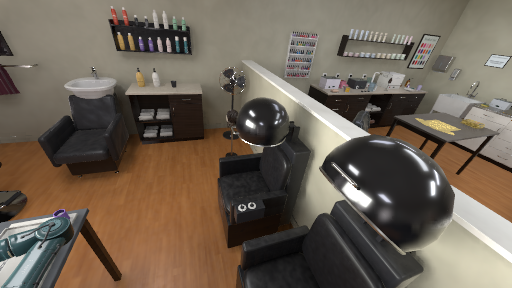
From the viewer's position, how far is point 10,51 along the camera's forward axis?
2.214 metres

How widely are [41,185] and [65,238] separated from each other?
7.575ft

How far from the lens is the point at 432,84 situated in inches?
183.09

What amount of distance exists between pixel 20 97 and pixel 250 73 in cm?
308.6

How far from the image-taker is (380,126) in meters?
4.392

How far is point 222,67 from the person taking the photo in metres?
3.078

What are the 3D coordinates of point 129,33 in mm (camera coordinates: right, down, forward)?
(-1623, -1417, 2405)

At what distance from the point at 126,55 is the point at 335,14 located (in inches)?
132.03

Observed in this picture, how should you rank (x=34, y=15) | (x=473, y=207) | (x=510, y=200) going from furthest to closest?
(x=510, y=200)
(x=34, y=15)
(x=473, y=207)

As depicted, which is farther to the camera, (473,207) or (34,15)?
(34,15)

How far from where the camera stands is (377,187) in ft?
1.735

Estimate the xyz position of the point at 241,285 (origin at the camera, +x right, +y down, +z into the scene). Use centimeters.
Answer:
(-9.4, 91.5, 121.3)

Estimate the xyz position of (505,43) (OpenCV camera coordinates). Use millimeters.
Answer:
(4707, -1896, 3537)

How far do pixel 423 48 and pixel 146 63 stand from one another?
5617mm

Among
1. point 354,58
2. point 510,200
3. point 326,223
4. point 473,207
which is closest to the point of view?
point 473,207

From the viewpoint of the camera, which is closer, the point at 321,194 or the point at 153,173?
the point at 321,194

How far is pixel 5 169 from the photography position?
2.281m

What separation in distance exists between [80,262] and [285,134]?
195.6 cm

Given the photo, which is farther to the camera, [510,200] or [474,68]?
[474,68]

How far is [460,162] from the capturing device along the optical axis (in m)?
3.410

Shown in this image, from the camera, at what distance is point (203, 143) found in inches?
124.09

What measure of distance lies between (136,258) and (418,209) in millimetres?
1986

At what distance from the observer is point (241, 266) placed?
1258 mm
